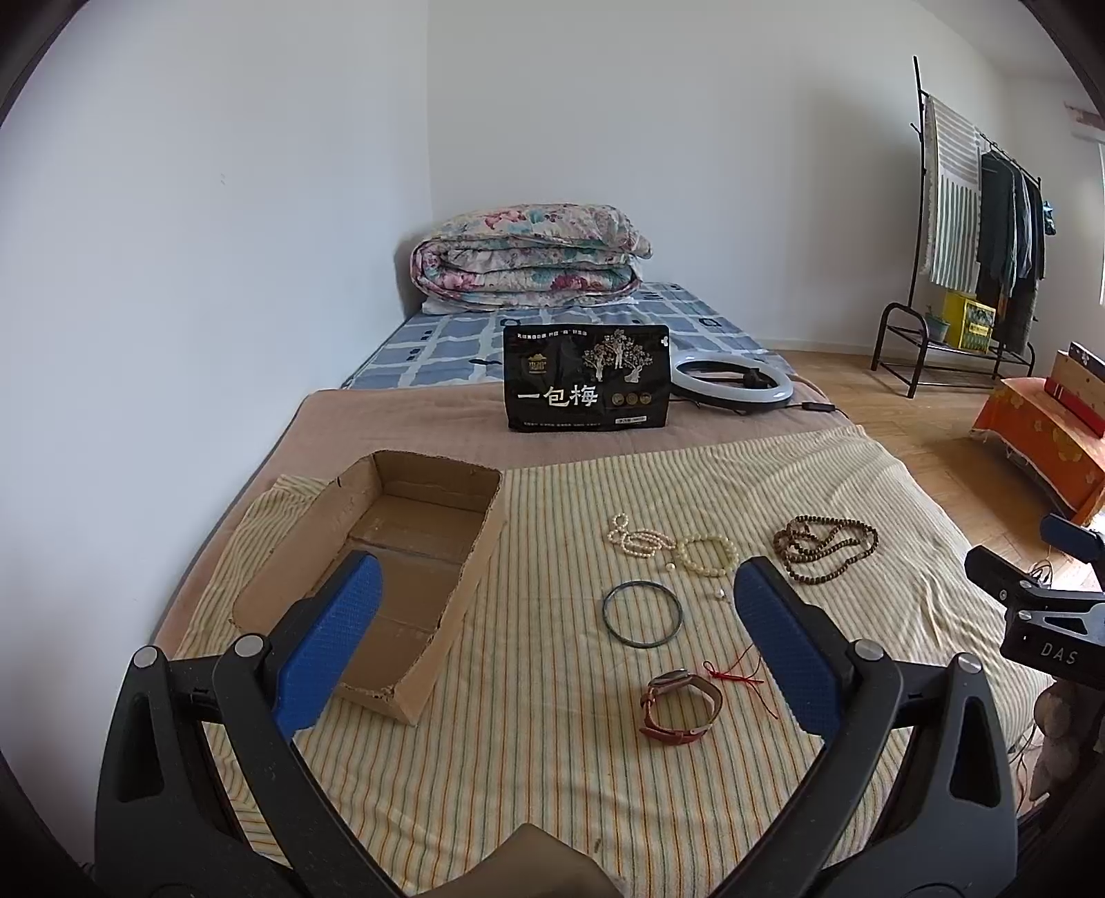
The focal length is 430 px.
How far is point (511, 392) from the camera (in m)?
0.59
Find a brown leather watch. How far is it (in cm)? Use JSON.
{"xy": [673, 681], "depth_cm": 26.6}
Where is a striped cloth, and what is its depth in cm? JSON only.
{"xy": [527, 727], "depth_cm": 25.5}
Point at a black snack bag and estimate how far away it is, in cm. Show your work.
Position in the image: (570, 375)
Opposite edges: (505, 377), (670, 376)
Apparent span = √((670 - 505)² + (377 - 376)²) = 165 px
Physical span ≈ 23.4 cm
Depth = focal length × physical span / apparent span = 430 × 23.4 / 165 = 61.0 cm
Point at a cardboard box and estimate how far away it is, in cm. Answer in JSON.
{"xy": [427, 516], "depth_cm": 44.4}
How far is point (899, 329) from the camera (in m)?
1.54
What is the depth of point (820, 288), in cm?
173.3
